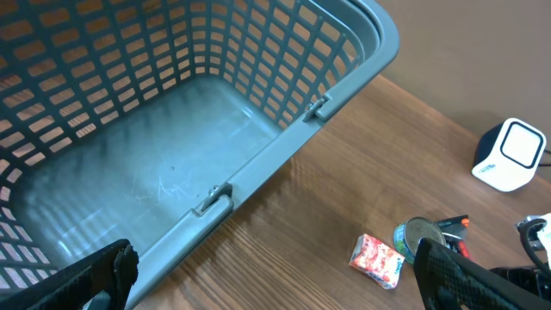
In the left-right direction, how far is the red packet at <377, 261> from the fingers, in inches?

Close to 6.0 inches to the right.

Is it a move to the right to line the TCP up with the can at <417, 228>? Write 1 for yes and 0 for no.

1

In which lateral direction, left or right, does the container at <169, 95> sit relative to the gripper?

My answer: left.

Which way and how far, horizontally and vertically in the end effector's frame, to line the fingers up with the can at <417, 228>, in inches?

Aligning the claw with the can at <417, 228> in gripper coordinates takes 9.2 inches to the right and 9.3 inches down.

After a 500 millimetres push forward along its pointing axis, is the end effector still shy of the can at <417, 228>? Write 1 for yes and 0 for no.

0

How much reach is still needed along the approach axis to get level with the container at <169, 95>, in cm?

It's 39.9 centimetres.

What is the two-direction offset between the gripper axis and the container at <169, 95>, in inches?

Shift 7.1 inches to the left and 1.7 inches down.

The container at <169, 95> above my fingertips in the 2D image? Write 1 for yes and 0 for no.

1.

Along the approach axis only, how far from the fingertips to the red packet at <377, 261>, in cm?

23.2 centimetres.

